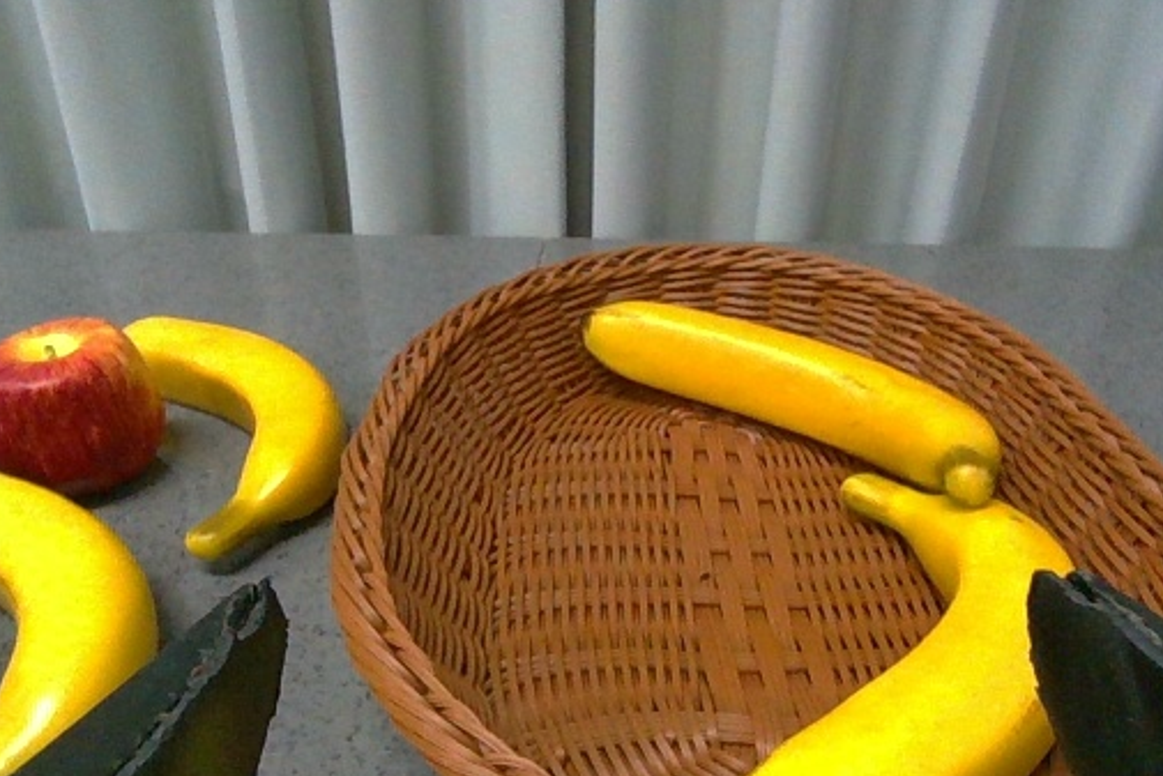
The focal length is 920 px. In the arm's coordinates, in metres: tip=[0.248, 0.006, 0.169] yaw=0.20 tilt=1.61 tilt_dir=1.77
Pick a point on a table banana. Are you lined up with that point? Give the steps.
Table banana: at (811, 388)
Going straight down, the gripper lands: below the image
Gap right in the image ≈ 0.096 m
Gap up in the image ≈ 0.260 m
Image right, in the arm's axes = (cos(yaw), sin(yaw)) = (cos(0.20), sin(0.20)) = (0.980, 0.199)
Image up, in the arm's axes = (-sin(yaw), cos(yaw)) = (-0.199, 0.980)
Move = gap right * image right + gap up * image up = 0.096 * (0.980, 0.199) + 0.260 * (-0.199, 0.980) = (0.042, 0.274) m
Target = tip + move = (0.248, 0.006) + (0.042, 0.274) = (0.290, 0.280) m
Length of the move = sqrt(0.042^2 + 0.274^2) = 0.277 m
Lined up (within 0.02 m)? 0.277 >= 0.02, so no
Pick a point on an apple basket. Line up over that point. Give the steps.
Apple basket: at (606, 583)
Going straight down, the gripper lands: below the image
Gap right in the image ≈ 0.008 m
Gap up in the image ≈ 0.179 m
Image right, in the arm's axes = (cos(yaw), sin(yaw)) = (cos(0.20), sin(0.20)) = (0.980, 0.199)
Image up, in the arm's axes = (-sin(yaw), cos(yaw)) = (-0.199, 0.980)
Move = gap right * image right + gap up * image up = 0.008 * (0.980, 0.199) + 0.179 * (-0.199, 0.980) = (-0.028, 0.177) m
Target = tip + move = (0.248, 0.006) + (-0.028, 0.177) = (0.220, 0.183) m
Length of the move = sqrt((-0.028)^2 + 0.177^2) = 0.179 m
Lined up before the move (within 0.02 m)? 0.179 >= 0.02, so no
